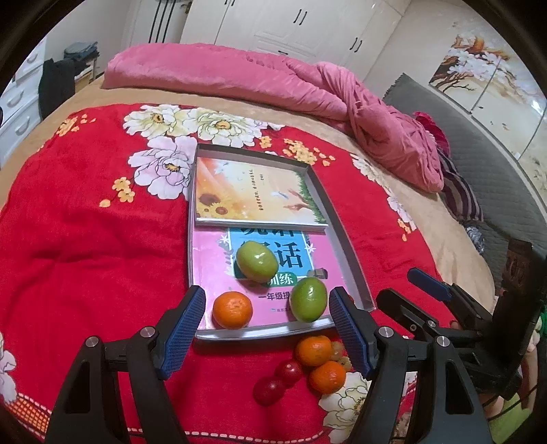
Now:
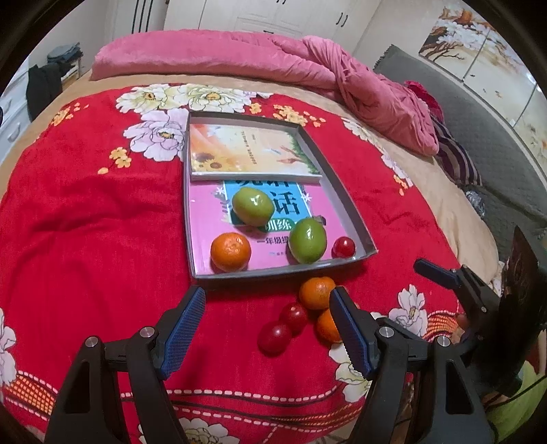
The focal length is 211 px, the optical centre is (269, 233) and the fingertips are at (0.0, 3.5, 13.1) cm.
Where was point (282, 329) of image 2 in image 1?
[277, 383]
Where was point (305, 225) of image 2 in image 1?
[307, 286]
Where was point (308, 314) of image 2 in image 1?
[302, 369]
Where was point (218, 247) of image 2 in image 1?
[221, 307]
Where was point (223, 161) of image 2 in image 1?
[229, 205]
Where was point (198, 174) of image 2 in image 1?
[203, 220]
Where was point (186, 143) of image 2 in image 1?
[192, 180]
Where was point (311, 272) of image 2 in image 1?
[309, 332]
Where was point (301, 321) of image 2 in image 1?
[295, 376]
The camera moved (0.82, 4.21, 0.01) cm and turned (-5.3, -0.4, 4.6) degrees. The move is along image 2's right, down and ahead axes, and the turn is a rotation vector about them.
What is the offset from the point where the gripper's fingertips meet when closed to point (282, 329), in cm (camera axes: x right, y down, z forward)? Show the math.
Same point in image 1: (277, 383)
Lens distortion: too large to triangulate
Depth by eye ~ 18.2 cm
Right of the camera ~ 1.2 cm
Down from the camera ~ 8.9 cm
From the fingertips = (right, down, depth) - fingertips = (1.2, 8.9, 18.2) - (0.0, 3.5, 13.1) = (1.2, 5.4, 5.1) cm
Would closing now pinch that exact spot? no
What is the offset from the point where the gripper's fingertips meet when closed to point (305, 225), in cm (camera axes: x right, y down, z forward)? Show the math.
Same point in image 1: (307, 286)
Lens distortion: small
Without the rotation = (307, 286) rotated by (5.3, 0.4, -4.6) degrees = (311, 263)
Shift in y = 263 - 225 = 38 px
Pixels from centre = 263 - 233 = 30 px
Depth = (focal length * move down - pixels from centre * move ahead) / shift = (211 * 4.21 - 30 * 0.01) / 38 = (888.31 - 0.3) / 38 = 888.01 / 38 = 23.4 cm
Right of the camera = (x - centre x) * depth / focal length = (305 - 269) * 23.4 / 211 = 4.0 cm
Down from the camera = (y - centre y) * depth / focal length = (225 - 233) * 23.4 / 211 = -0.9 cm
From the fingertips = (right, down, depth) - fingertips = (4.0, -0.9, 23.4) - (0.0, 3.5, 13.1) = (4.0, -4.4, 10.3) cm
Would closing now pinch that exact spot? no
